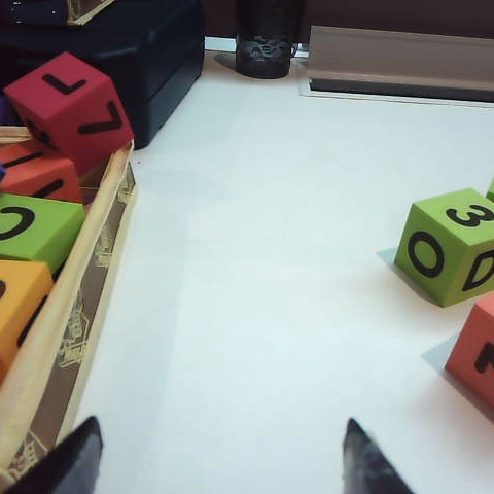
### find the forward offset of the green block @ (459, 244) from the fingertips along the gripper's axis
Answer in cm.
17.3 cm

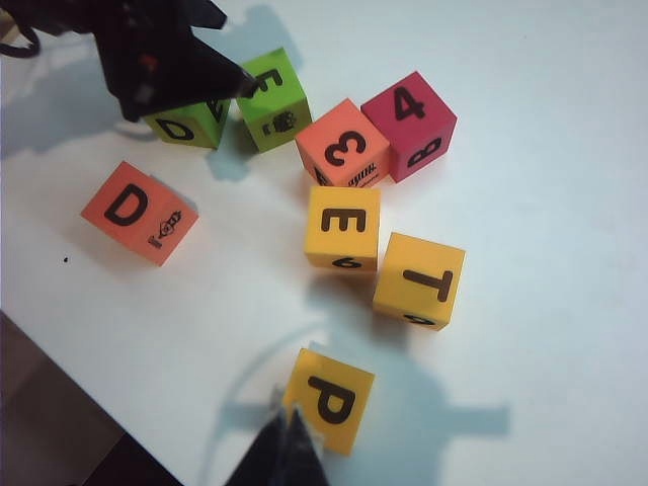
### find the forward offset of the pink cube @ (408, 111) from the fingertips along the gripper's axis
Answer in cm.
28.0 cm

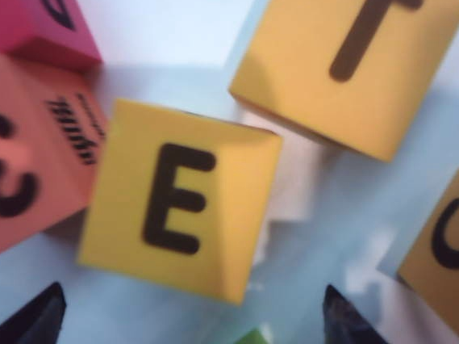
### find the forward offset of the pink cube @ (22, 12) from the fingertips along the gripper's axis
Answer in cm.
4.6 cm

